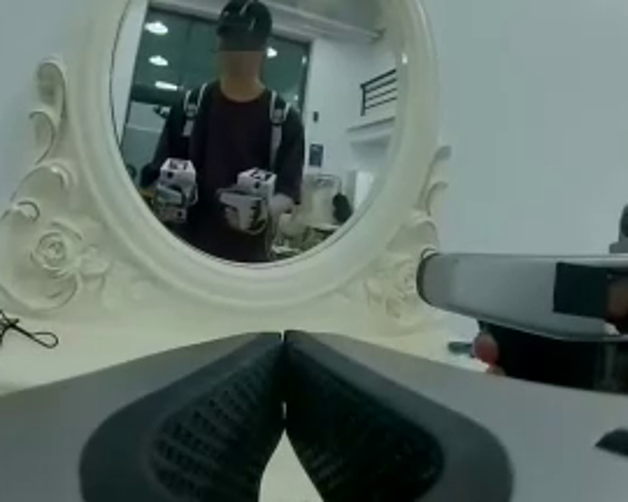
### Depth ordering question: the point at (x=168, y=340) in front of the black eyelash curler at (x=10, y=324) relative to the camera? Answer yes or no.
no

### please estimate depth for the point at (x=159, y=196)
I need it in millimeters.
445 mm, roughly.

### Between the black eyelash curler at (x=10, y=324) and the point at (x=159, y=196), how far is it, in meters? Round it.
Close to 0.24 m.

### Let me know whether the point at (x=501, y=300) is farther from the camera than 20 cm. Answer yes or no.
no

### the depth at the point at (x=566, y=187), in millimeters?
It's about 791 mm away.

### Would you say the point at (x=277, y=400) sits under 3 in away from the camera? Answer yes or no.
no

